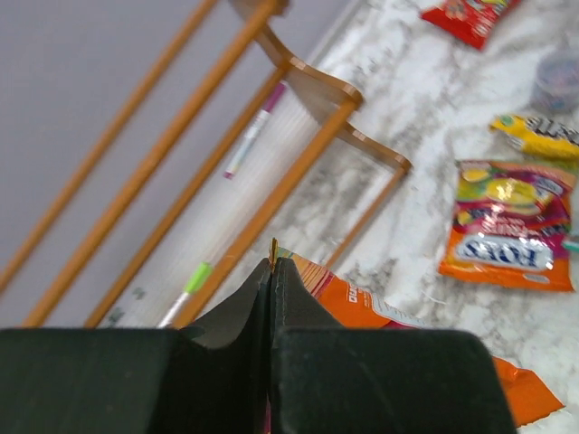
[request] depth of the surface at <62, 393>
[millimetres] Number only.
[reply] 30
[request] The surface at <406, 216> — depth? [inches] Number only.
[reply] 19.6
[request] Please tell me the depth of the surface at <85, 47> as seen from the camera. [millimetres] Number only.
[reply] 426
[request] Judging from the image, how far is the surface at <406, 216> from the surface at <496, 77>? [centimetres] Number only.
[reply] 23.9
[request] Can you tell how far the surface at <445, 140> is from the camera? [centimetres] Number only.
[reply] 50.7
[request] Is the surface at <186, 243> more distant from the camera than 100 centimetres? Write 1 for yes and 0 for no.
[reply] 0
